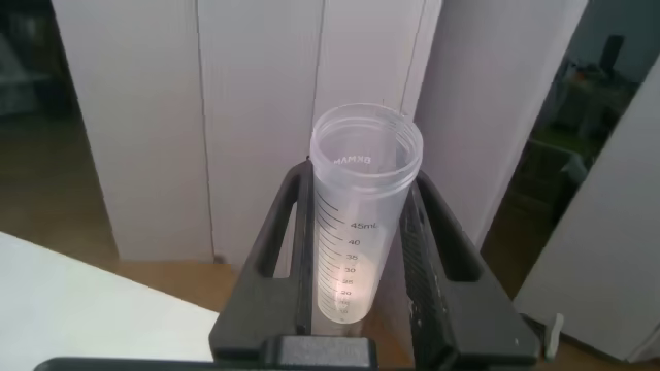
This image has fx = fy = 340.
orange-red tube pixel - Not in this picture
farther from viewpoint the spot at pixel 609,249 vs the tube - The spot at pixel 609,249
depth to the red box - Red box not found
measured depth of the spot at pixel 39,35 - 2.48 meters
